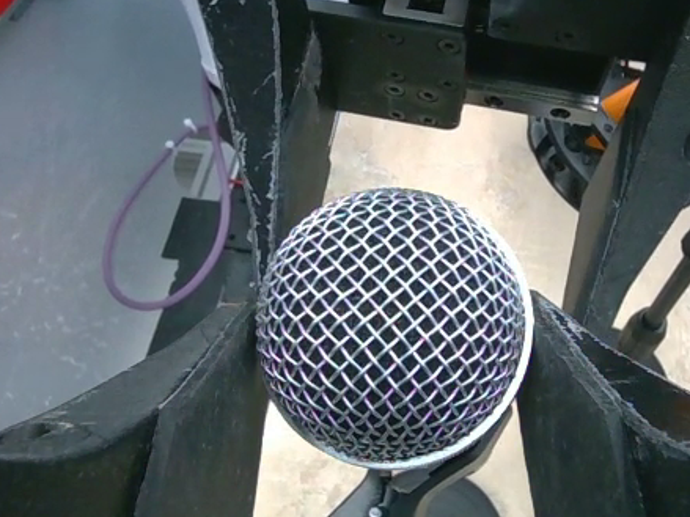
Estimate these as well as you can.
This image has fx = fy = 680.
[request] What depth does the camera see the point at (258, 324) at? A rough figure will do. Tell me briefly.
[reply] It's about 12 cm away.
[request] I need to know if the point at (291, 109) is closer than 11 cm to the camera. True or false?
[reply] false
[request] Give the depth of the point at (352, 106) relative to the camera. A rough figure will do. Tell me briefly.
[reply] Its depth is about 21 cm.
